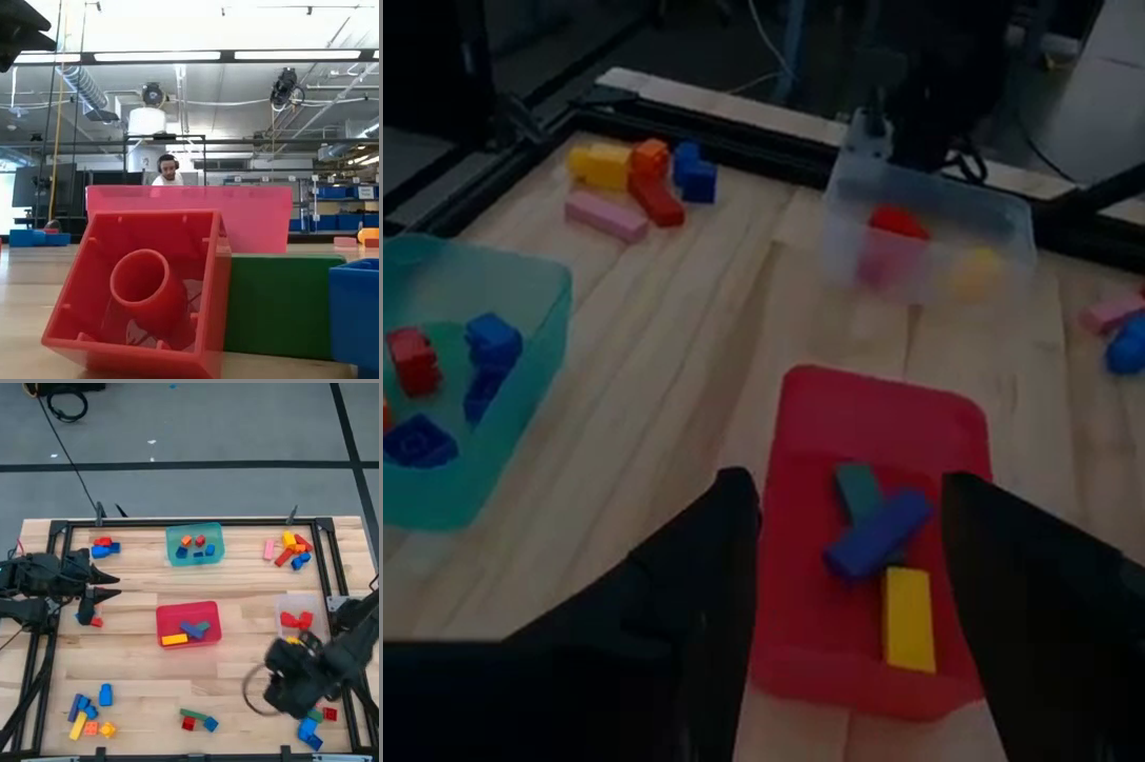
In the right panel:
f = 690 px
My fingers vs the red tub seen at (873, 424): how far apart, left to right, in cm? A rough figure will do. 4 centimeters to the right
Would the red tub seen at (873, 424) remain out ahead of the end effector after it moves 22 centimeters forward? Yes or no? yes
